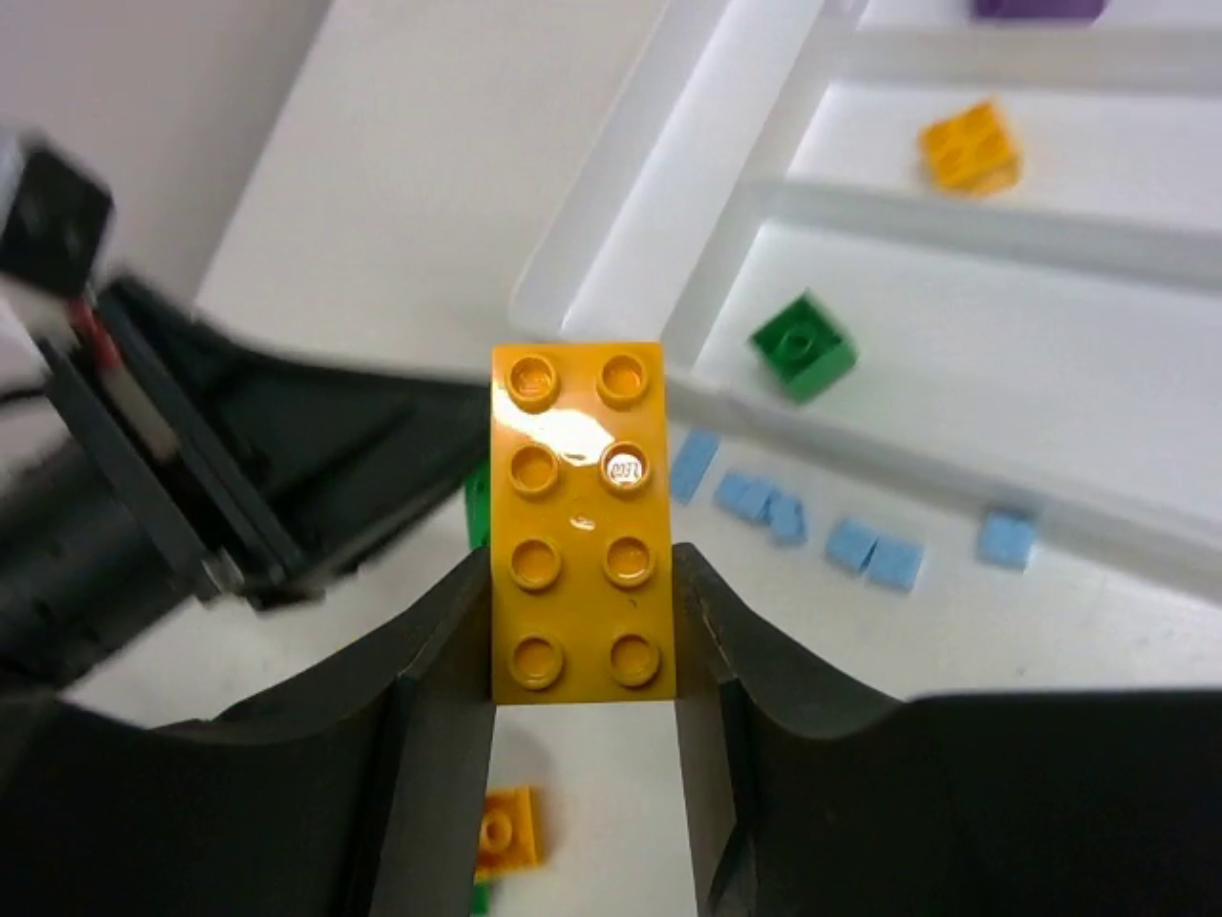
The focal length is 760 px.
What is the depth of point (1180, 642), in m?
0.242
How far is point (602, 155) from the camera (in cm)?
39.3
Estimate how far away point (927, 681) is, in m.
0.274
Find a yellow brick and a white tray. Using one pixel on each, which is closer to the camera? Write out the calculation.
Yellow brick: at (583, 621), depth ≈ 12.8 cm
White tray: at (1037, 323), depth ≈ 29.1 cm
Depths: 12.8 < 29.1
Closer: yellow brick
